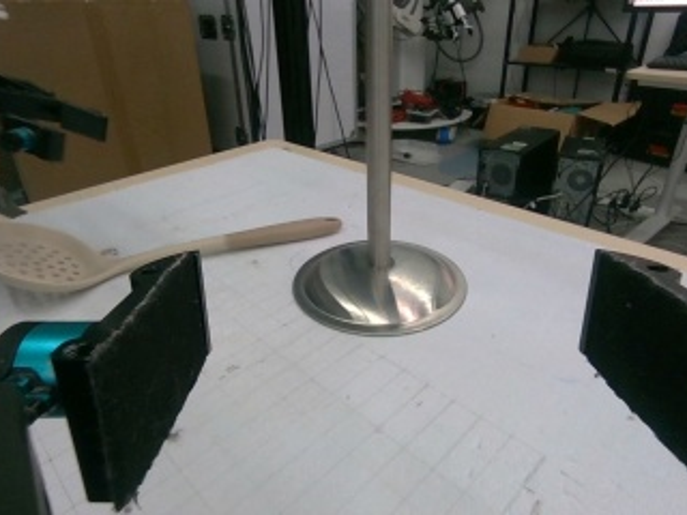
distance camera the spoon seen at (41, 258)
(A) 41.9 centimeters
(B) 70.3 centimeters
(C) 117.7 centimeters
A
pixel (488, 256) vs pixel (653, 63), which is further away
(A) pixel (653, 63)
(B) pixel (488, 256)
A
I need to know: is pixel (48, 78) over 400 centimeters from the camera?
(A) No
(B) Yes
A
How far away does pixel (363, 462) sit from the point where this was shot?
(A) 8.9 centimeters
(B) 17.8 centimeters
(C) 12.6 centimeters
(D) 25.0 centimeters
D
